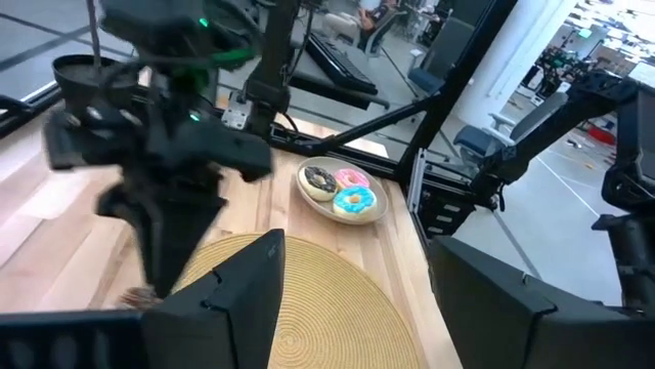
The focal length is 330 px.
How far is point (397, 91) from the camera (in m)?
3.53
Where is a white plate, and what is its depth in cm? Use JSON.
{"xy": [331, 164], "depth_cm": 71.8}
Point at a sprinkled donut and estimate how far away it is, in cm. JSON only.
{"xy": [349, 177], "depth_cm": 70.0}
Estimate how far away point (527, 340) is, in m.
0.06
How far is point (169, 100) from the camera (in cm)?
25.6
